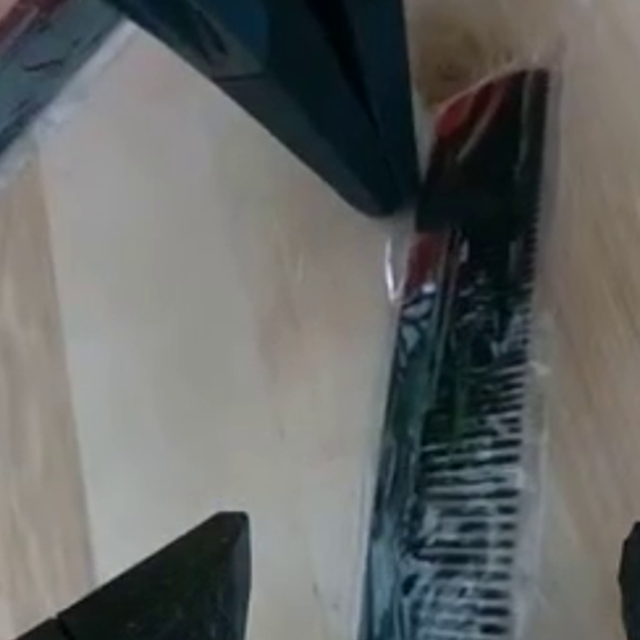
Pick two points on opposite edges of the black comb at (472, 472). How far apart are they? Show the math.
Real size ~ 2.4 cm
Opposite edges: (381, 464), (524, 478)
Size in pixels = sqrt((524 - 381)**2 + (478 - 464)**2) = 144 px
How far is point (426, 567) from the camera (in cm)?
13.5
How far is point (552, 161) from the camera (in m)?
0.147
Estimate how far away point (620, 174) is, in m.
0.142
